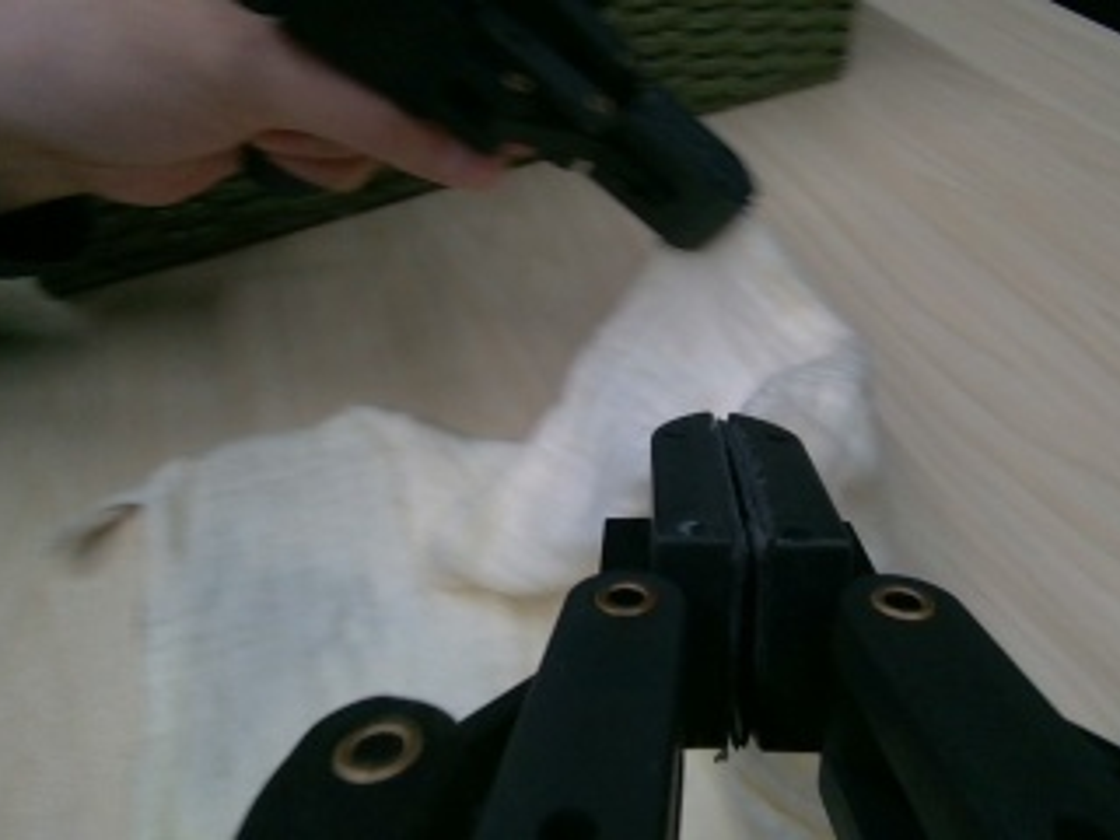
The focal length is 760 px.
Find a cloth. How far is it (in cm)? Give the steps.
Location: (372, 544)
Opposite edges: (147, 677), (838, 321)
Size in pixels = sqrt((838 - 147)^2 + (677 - 321)^2) = 777 px
Real size ≈ 20.5 cm
Distance from the camera = focal length * real size / size in pixels = 760 * 20.5 / 777 = 20.1 cm
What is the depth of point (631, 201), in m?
0.200
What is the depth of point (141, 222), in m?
0.299
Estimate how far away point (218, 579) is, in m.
0.217
